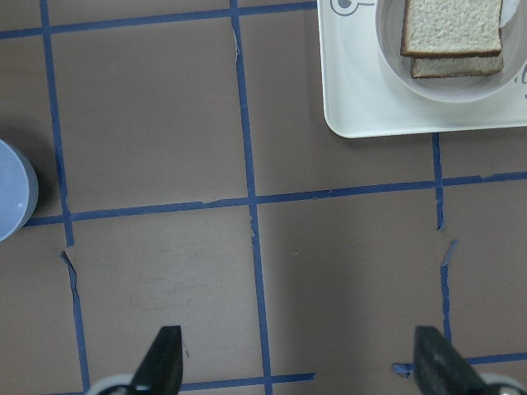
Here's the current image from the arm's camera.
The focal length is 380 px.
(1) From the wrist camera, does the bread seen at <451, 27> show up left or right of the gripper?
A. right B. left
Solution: A
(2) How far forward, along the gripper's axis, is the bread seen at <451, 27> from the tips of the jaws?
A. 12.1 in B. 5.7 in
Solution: A
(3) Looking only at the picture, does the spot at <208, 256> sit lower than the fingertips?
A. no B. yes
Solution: A
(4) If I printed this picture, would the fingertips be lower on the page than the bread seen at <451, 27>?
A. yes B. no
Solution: A
